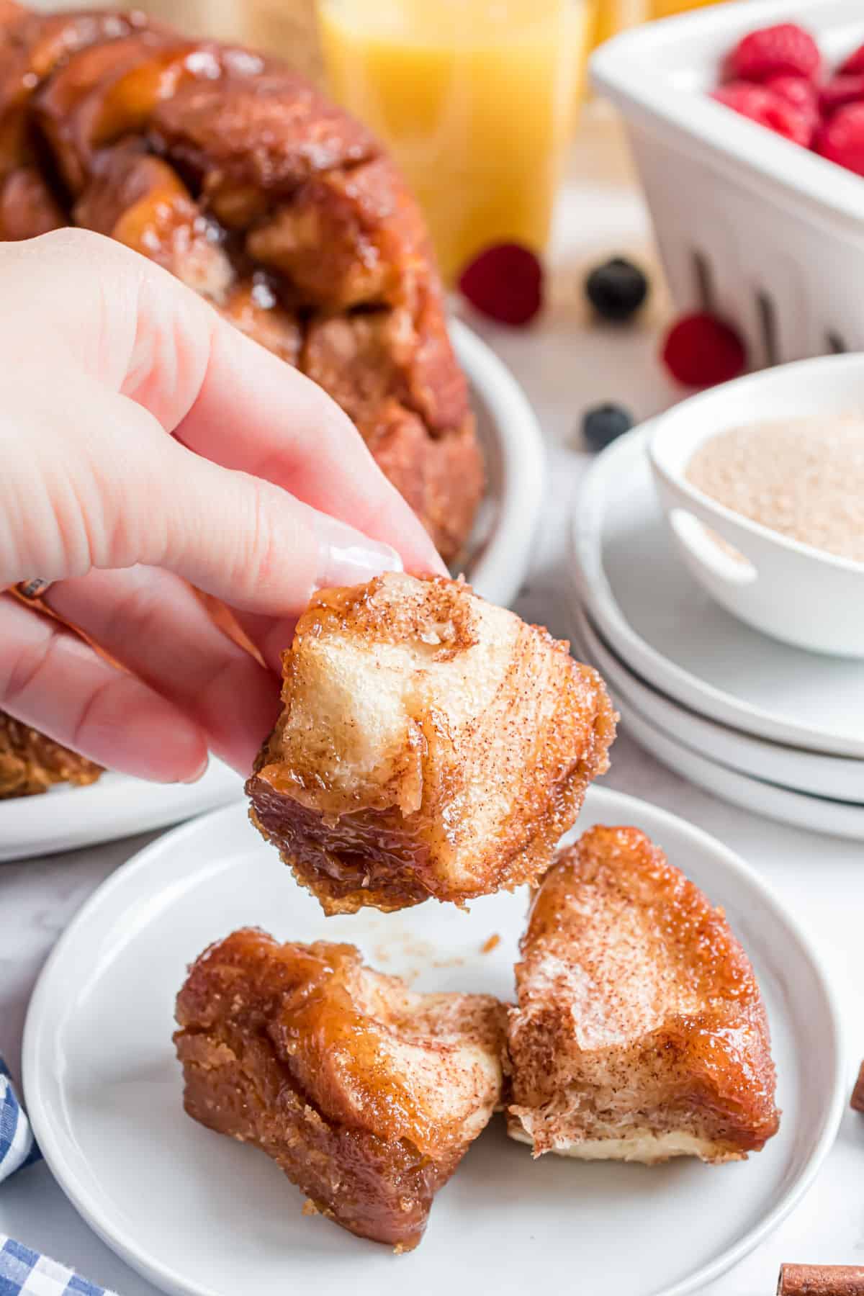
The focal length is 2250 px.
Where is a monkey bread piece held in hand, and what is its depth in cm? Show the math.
Position in the image: (425, 747)
Edge pixels: (257, 824), (591, 669)
Apparent span = sqrt((591 - 257)^2 + (824 - 669)^2) = 368 px
True span ≈ 5.2 cm
Depth = focal length * true span / apparent span = 2250 * 5.2 / 368 = 31.8 cm
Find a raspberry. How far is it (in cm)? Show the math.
Position in the image: (775, 55)
Edge pixels: (727, 61), (818, 48)
Apparent span = sqrt((818 - 727)^2 + (61 - 48)^2) = 92 px
True span ≈ 2.1 cm
Depth = focal length * true span / apparent span = 2250 * 2.1 / 92 = 51.4 cm
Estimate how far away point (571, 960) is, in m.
0.34
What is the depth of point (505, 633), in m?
0.33
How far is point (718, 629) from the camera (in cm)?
42.3
